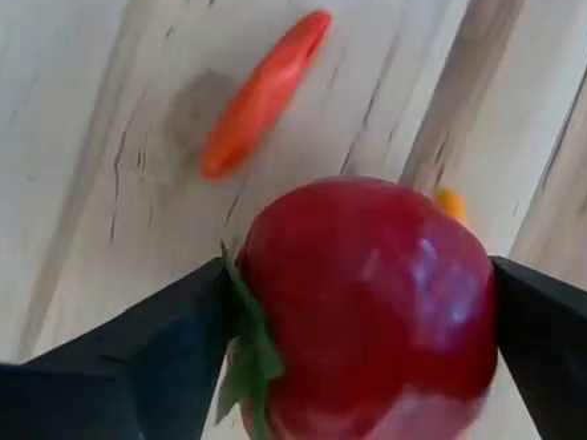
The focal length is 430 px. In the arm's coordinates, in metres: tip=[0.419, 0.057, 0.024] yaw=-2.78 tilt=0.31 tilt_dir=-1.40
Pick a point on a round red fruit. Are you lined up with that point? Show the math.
Round red fruit: pixel (356, 309)
Spot straight below the gripper: (367, 273)
Error right in the picture ≈ -0.006 m
Error up in the picture ≈ 0.000 m
Picture right, in the arm's axes = (cos(yaw), sin(yaw)) = (cos(-2.78), sin(-2.78)) = (-0.935, -0.354)
Picture up, in the arm's axes = (-sin(yaw), cos(yaw)) = (0.354, -0.935)
Move = error right * picture right + error up * picture up = -0.006 * (-0.935, -0.354) + 0.000 * (0.354, -0.935) = (0.006, 0.002) m
New position = tip + move = (0.419, 0.057) + (0.006, 0.002) = (0.425, 0.059) m
Length of the move = sqrt(0.006^2 + 0.002^2) = 0.006 m
Lined up (within 0.02 m)? 0.006 < 0.02, so yes
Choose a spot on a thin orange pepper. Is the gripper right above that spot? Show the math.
Thin orange pepper: pixel (264, 92)
Spot straight below the gripper: (367, 273)
Error right in the picture ≈ -0.027 m
Error up in the picture ≈ 0.049 m
Picture right, in the arm's axes = (cos(yaw), sin(yaw)) = (cos(-2.78), sin(-2.78)) = (-0.935, -0.354)
Picture up, in the arm's axes = (-sin(yaw), cos(yaw)) = (0.354, -0.935)
Move = error right * picture right + error up * picture up = -0.027 * (-0.935, -0.354) + 0.049 * (0.354, -0.935) = (0.043, -0.036) m
New position = tip + move = (0.419, 0.057) + (0.043, -0.036) = (0.462, 0.021) m
Length of the move = sqrt(0.043^2 + (-0.036)^2) = 0.056 m
Lined up (within 0.02 m)? 0.056 >= 0.02, so no
